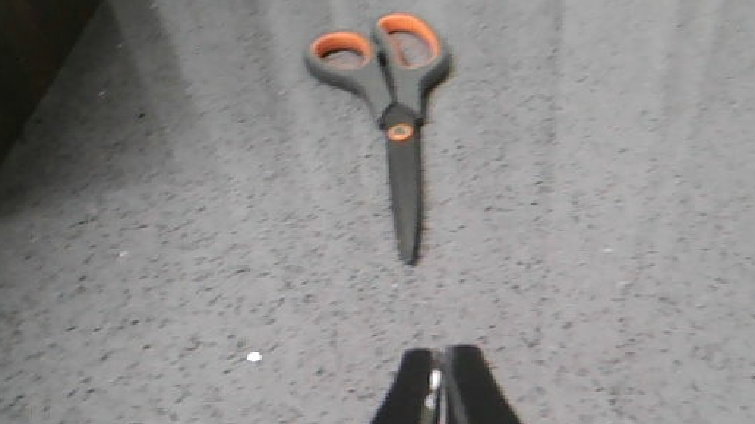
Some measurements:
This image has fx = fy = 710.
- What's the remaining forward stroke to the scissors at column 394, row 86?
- 27.8 centimetres
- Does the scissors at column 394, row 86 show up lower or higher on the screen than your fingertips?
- higher
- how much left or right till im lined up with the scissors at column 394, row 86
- left: 2.2 centimetres
